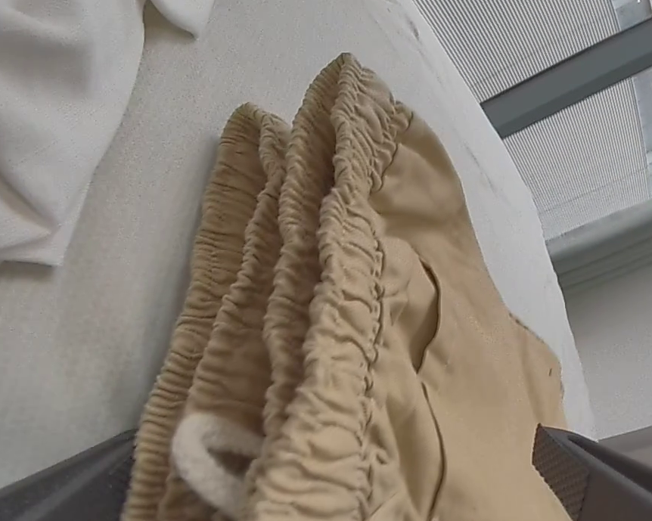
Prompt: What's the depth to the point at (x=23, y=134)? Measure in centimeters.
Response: 6.3 centimeters

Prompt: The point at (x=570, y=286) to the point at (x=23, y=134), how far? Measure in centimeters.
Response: 210.0 centimeters

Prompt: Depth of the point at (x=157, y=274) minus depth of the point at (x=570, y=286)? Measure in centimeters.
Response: -163.4 centimeters

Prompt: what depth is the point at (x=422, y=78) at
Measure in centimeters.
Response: 44.7 centimeters

